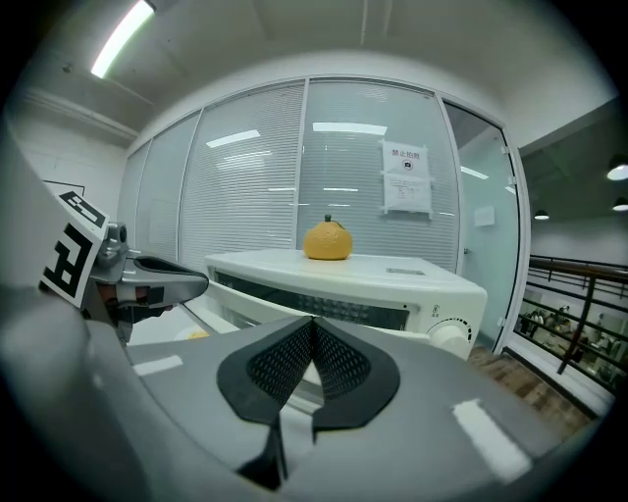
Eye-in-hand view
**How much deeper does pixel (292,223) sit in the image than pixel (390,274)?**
70.7 centimeters.

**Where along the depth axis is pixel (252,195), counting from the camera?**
90.6 centimeters.

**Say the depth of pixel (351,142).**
80.7 centimeters.

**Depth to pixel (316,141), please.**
83.8 centimeters.

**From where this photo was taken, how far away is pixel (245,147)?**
89.9 centimeters.

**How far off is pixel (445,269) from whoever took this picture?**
76.0 centimeters.

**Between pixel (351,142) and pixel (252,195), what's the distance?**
72.8 centimeters.

